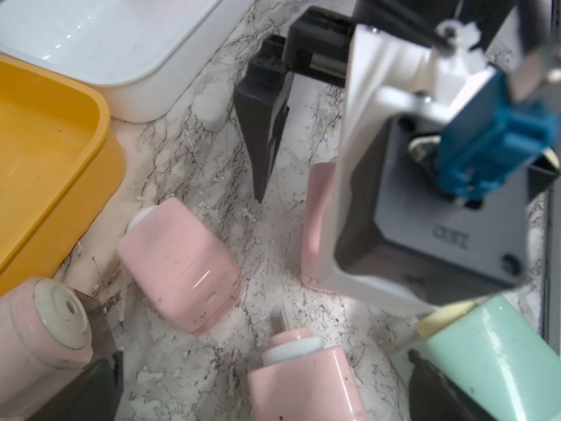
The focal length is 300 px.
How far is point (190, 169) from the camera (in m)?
0.306
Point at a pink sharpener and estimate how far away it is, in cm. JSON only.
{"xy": [310, 404], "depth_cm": 14.0}
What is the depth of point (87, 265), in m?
0.268
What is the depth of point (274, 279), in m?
0.248
